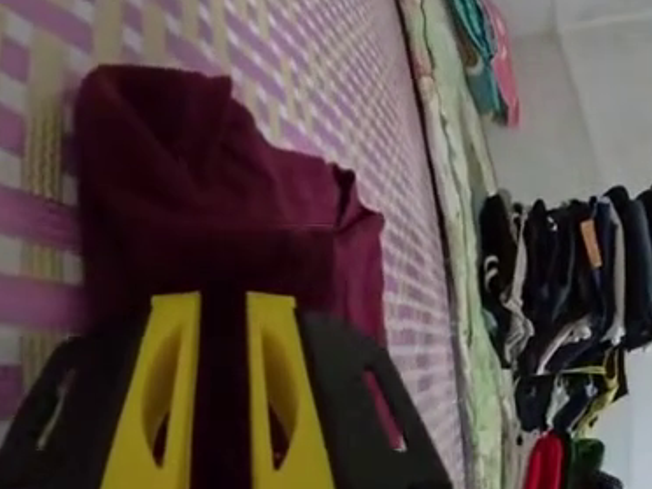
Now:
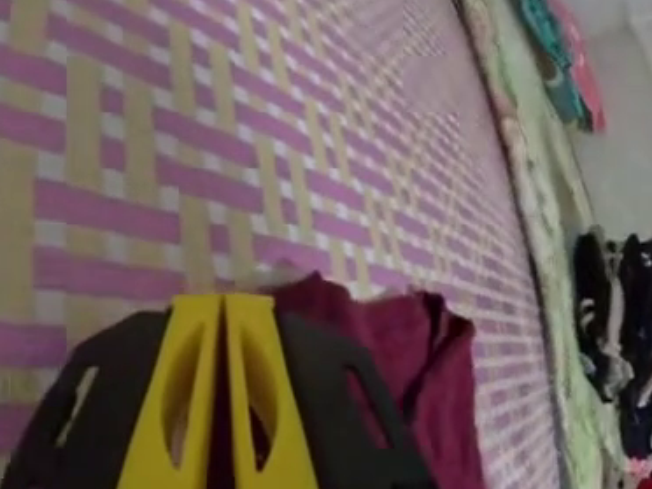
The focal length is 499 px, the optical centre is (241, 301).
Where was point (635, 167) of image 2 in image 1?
[544, 162]
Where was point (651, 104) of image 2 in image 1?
[566, 105]
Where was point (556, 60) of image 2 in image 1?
[479, 49]
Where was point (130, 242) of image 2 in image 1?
out of view
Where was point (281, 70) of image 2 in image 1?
out of view
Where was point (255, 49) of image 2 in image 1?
out of view
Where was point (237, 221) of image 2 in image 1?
[158, 11]
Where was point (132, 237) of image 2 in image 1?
out of view
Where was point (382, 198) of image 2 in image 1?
[301, 72]
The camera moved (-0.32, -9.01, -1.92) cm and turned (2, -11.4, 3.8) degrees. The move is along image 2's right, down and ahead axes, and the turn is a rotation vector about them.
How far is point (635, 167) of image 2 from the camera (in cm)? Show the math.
Match in image 1: (544, 162)
Lens distortion: too large to triangulate
Depth ≈ 168.0 cm
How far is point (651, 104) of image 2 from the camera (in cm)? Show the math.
Match in image 1: (566, 105)
Lens distortion: too large to triangulate
Depth ≈ 161.7 cm
